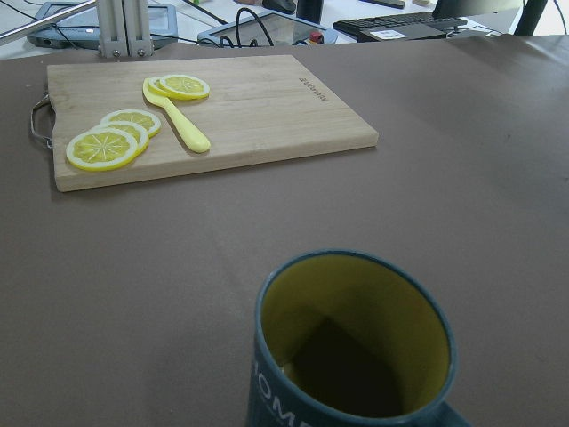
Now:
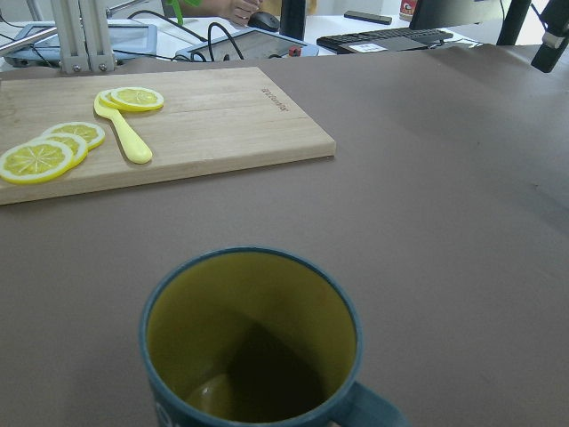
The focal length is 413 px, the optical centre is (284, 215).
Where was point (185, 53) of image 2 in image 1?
[210, 37]
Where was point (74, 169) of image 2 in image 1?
[138, 157]
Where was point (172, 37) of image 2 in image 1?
[189, 18]
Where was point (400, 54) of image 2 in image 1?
[423, 42]
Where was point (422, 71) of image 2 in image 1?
[447, 61]
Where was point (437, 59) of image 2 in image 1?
[460, 48]
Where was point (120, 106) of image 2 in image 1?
[169, 93]
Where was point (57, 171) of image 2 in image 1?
[125, 159]
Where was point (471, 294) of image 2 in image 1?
[518, 281]
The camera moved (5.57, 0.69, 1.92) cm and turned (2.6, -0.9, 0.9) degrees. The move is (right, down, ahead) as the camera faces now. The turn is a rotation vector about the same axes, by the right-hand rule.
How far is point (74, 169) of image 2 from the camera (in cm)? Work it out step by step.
Same point in image 1: (138, 157)
Lens distortion: small
Without the rotation = (138, 157) rotated by (-2.6, 0.9, -0.9) degrees = (145, 178)
Shift in x = 145 - 74 = 71 px
Pixels from centre = 145 - 284 = -139 px
Depth = (focal length × move right - pixels from centre × move ahead) / shift = (413 × 5.57 - (-139) × 1.92) / 71 = (2300.41 - (-266.88)) / 71 = 2567.29 / 71 = 36.2 cm
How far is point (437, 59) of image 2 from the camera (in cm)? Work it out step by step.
Same point in image 1: (460, 48)
Lens distortion: small
Without the rotation = (460, 48) rotated by (-2.6, 0.9, -0.9) degrees = (462, 66)
Shift in x = 462 - 437 = 25 px
Pixels from centre = 462 - 284 = 178 px
Depth = (focal length × move right - pixels from centre × move ahead) / shift = (413 × 5.57 - 178 × 1.92) / 25 = (2300.41 - 341.76) / 25 = 1958.65 / 25 = 78.3 cm
